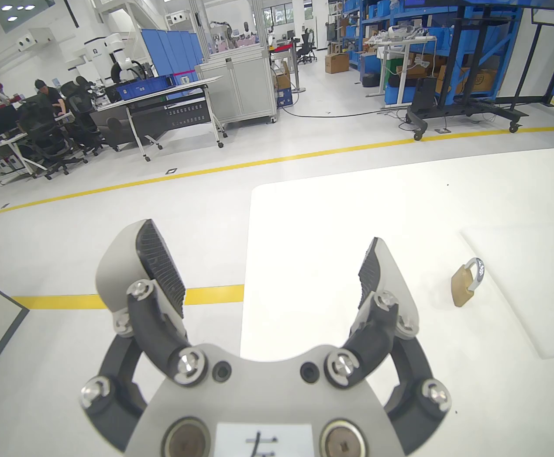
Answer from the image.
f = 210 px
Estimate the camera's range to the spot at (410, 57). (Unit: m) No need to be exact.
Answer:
The camera is 2.63 metres from the spot at (410, 57).
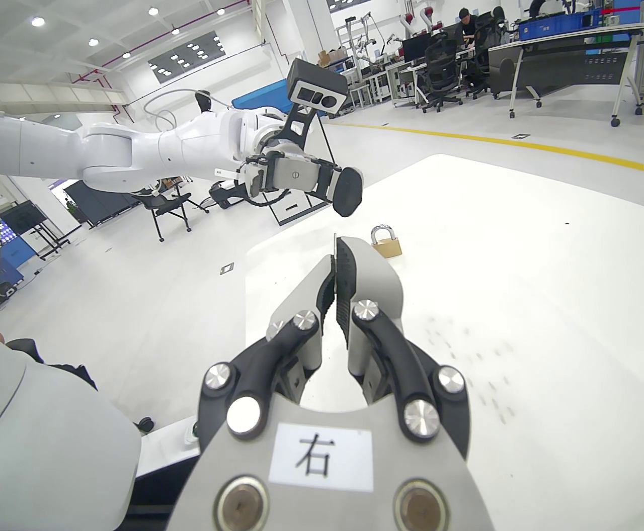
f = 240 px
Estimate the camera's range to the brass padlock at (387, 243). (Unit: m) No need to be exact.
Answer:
The camera is 0.39 metres from the brass padlock at (387, 243).
